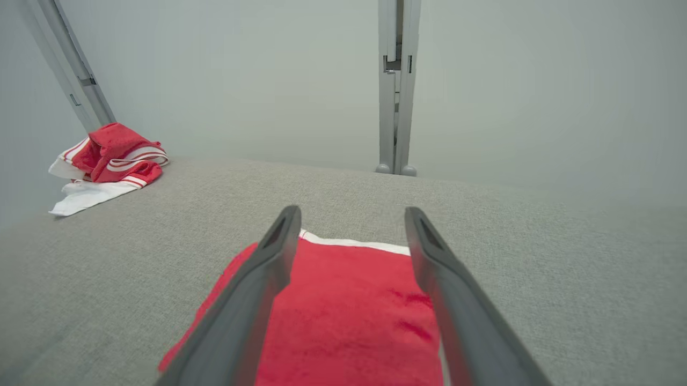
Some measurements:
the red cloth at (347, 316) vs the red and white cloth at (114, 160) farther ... The red and white cloth
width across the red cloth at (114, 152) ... 128 mm
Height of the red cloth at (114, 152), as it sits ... 77 mm
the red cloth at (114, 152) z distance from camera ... 414 mm
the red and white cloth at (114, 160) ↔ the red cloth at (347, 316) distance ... 468 mm
